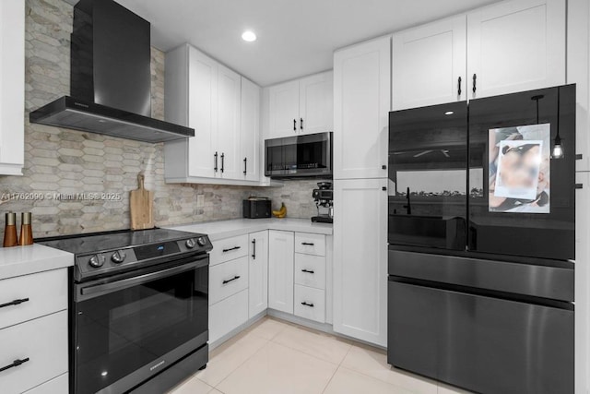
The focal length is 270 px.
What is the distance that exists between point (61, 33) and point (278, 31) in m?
1.50

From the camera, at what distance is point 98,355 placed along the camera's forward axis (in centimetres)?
140

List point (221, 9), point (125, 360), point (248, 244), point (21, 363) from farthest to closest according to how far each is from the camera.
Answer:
point (248, 244) > point (221, 9) > point (125, 360) > point (21, 363)

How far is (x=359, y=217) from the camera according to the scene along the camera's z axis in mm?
2248

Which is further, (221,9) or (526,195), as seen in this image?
(221,9)

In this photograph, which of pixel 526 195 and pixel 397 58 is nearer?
pixel 526 195

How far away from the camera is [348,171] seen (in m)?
2.31

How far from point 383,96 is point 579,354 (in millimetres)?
2007

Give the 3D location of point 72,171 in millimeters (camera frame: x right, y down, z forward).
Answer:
(-1533, -178, 1888)

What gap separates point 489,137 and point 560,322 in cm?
112

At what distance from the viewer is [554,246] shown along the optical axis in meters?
1.54

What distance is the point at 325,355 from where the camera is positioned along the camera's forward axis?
2.18 meters

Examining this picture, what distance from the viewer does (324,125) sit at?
2869 millimetres

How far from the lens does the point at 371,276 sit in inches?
86.3

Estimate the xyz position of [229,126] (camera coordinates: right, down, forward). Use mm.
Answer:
(-671, -713, 2791)

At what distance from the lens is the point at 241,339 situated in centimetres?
243

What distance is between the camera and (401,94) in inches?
82.3

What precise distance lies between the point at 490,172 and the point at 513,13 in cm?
103

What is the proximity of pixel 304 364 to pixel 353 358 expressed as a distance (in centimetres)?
39

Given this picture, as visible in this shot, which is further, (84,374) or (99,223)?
(99,223)

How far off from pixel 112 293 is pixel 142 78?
150cm

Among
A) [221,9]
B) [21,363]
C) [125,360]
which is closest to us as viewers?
[21,363]

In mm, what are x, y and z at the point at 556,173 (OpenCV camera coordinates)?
(1454, -128, 1525)
